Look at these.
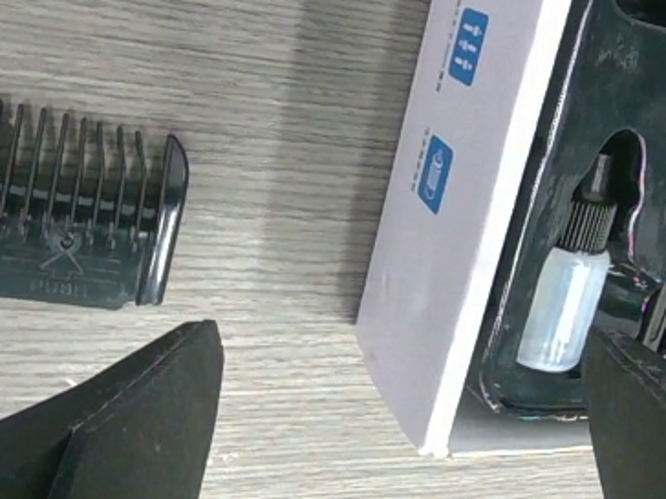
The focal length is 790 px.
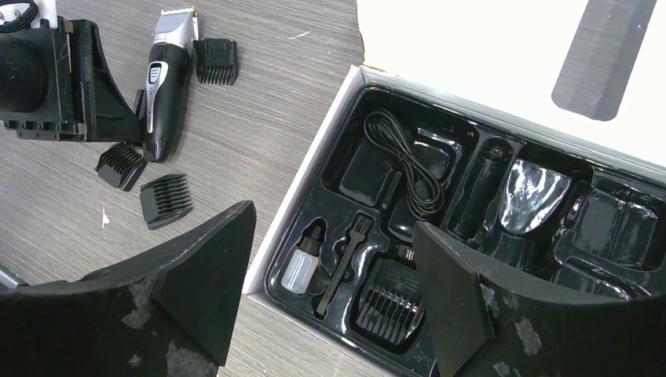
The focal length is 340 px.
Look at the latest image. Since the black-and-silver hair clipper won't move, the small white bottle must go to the left in the image to meet it.
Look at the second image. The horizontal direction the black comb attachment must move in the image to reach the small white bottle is right.
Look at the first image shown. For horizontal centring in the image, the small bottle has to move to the left.
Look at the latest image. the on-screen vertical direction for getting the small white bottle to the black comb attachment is up
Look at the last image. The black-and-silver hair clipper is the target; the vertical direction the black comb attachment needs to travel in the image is up.
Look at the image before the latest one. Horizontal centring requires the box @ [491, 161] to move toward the left.
